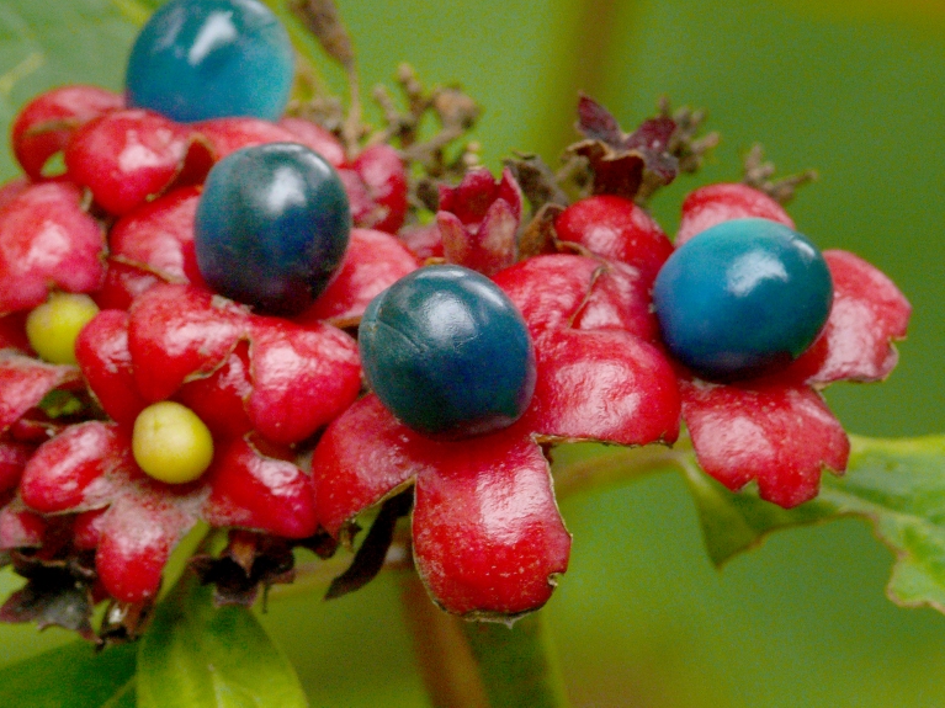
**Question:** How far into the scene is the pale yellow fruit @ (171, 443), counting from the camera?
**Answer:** 2.6 inches

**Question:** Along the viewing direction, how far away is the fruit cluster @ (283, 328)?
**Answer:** 2.6 inches

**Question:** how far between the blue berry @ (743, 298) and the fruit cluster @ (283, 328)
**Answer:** 0.7 inches

